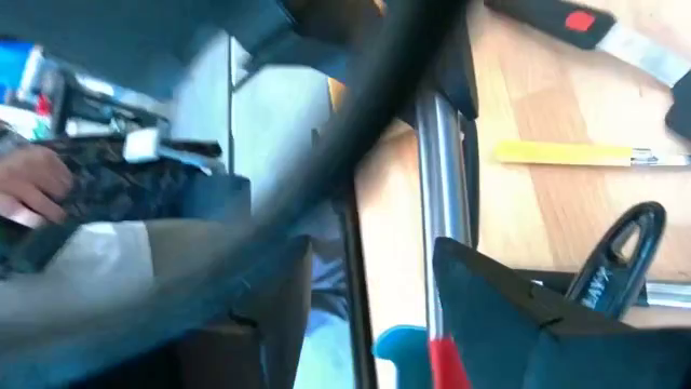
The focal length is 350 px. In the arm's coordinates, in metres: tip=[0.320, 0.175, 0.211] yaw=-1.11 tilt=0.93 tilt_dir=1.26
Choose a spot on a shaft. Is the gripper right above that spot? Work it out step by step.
Shaft: at (437, 184)
Where the gripper would land: (562, 265)
Offset right in the image ~ 0.012 m, after correcting for the viewing angle (in raw pixels, the point is left of the landing spot)
Offset up in the image ~ 0.023 m
Image right, in the arm's axes = (cos(yaw), sin(yaw)) = (cos(-1.11), sin(-1.11)) = (0.445, -0.896)
Image up, in the arm's axes = (-sin(yaw), cos(yaw)) = (0.896, 0.445)
Move = offset right * image right + offset up * image up = 0.012 * (0.445, -0.896) + 0.023 * (0.896, 0.445) = (0.026, -0.001) m
Target = tip + move = (0.320, 0.175) + (0.026, -0.001) = (0.346, 0.174) m
Distance to move = sqrt(0.026**2 + (-0.001)**2) = 0.026 m
Lined up (within 0.02 m)? 0.026 >= 0.02, so no
